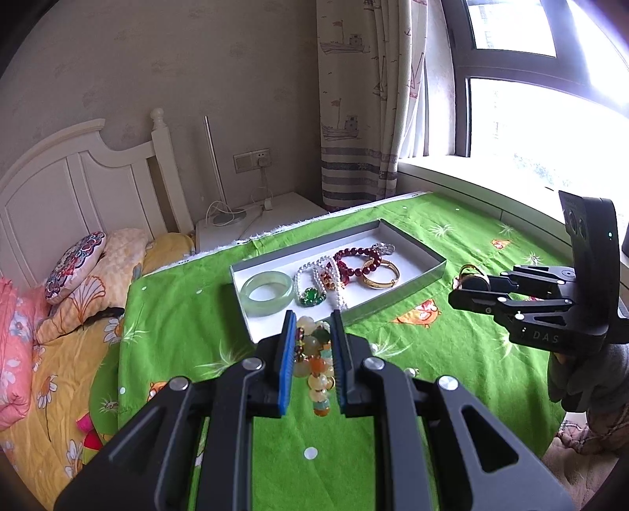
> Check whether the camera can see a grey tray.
yes
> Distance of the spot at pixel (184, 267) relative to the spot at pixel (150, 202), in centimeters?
67.9
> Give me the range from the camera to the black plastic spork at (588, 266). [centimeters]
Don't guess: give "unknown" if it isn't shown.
unknown
